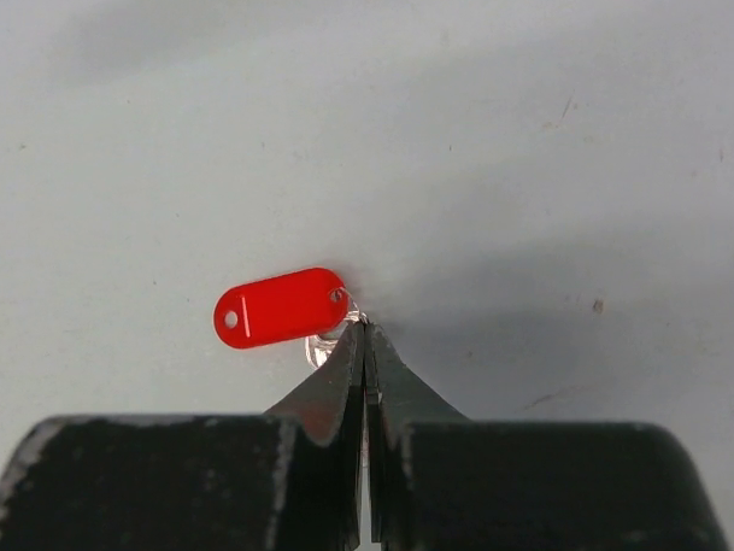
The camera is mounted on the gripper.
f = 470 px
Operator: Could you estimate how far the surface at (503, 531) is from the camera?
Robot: 1.2 in
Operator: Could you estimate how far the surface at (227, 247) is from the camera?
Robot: 6.6 in
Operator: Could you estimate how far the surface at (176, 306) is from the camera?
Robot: 6.6 in
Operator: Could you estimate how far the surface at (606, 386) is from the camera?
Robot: 6.2 in
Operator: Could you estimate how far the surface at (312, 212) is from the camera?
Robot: 6.6 in
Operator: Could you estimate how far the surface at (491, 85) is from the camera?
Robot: 6.6 in
